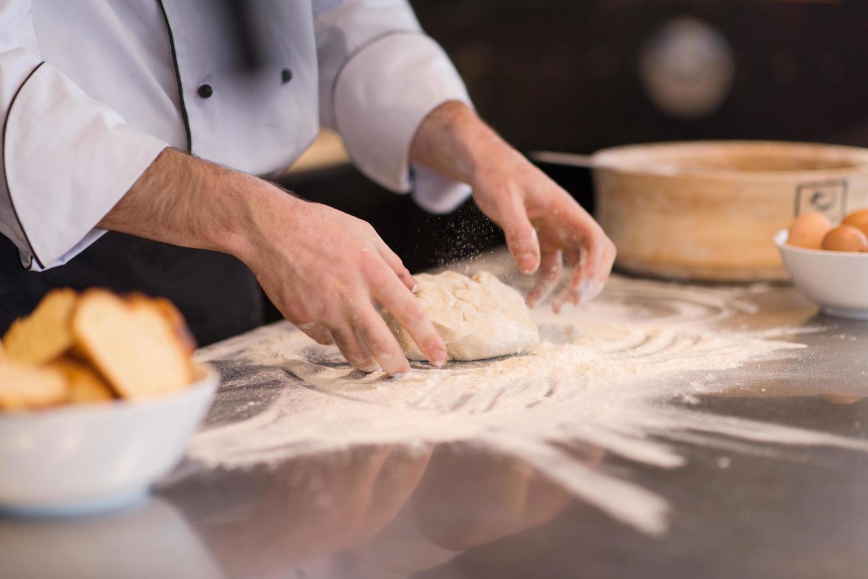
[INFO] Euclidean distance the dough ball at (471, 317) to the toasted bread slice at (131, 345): 38.2cm
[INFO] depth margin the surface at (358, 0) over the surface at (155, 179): 39.8cm
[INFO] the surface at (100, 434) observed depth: 73.8cm
